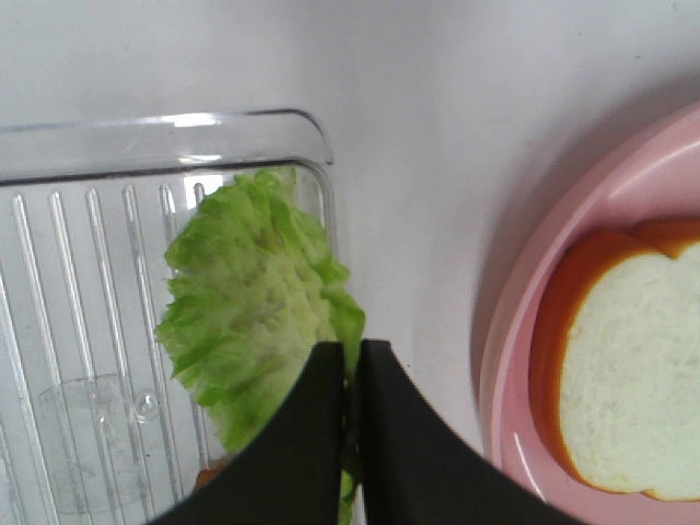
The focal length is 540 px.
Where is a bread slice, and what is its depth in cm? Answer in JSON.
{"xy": [616, 352], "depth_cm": 18.0}
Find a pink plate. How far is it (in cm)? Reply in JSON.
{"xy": [648, 179], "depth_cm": 18.6}
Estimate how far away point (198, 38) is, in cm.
16.4
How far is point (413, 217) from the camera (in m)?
0.186
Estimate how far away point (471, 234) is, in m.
0.190
